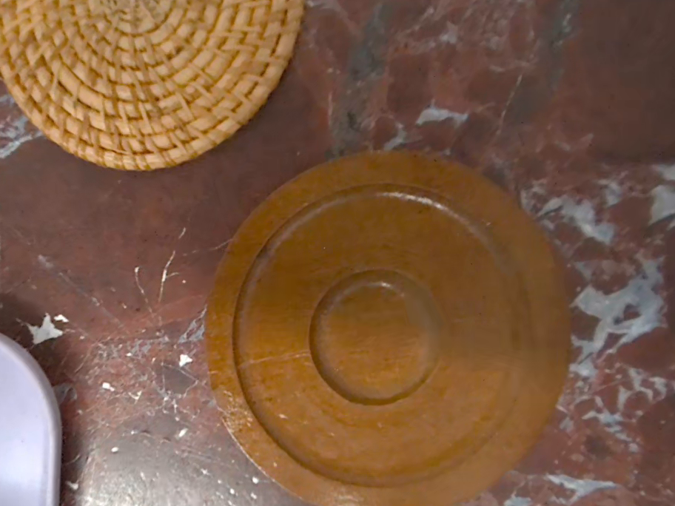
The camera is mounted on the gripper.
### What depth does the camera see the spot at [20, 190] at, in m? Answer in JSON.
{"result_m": 0.155}

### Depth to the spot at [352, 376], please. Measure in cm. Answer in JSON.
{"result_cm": 16.9}

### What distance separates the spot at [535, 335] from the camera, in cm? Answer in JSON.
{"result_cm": 17.2}

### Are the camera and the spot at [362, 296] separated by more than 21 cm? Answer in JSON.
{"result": false}

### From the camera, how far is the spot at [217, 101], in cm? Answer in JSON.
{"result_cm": 16.1}

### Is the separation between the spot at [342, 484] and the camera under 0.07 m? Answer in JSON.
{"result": false}

